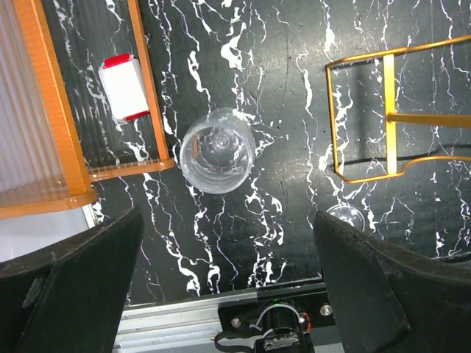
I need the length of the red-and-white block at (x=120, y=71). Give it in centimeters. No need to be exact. ~8 centimetres
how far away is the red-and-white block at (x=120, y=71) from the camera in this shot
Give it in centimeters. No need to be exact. ~37 centimetres
